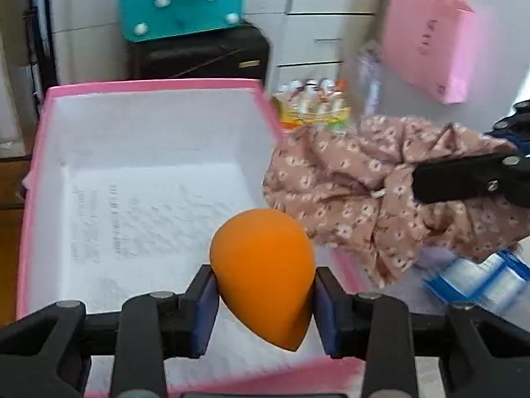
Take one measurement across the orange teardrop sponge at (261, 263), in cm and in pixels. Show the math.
Physical span: about 4.4 cm
Opposite edges: (255, 333), (267, 209)
Span in the image = sqrt((267 - 255)^2 + (333 - 209)^2) = 125 px
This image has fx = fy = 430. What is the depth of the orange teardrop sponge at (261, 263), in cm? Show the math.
Distance = focal length * physical span / span in the image = 430 * 4.4 / 125 = 15.1 cm
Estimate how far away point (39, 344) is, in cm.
8.0
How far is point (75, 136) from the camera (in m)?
0.40
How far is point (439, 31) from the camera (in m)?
1.02
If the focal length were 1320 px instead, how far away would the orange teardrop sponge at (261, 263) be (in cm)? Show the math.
Distance = focal length * physical span / span in the image = 1320 * 4.4 / 125 = 46.5 cm
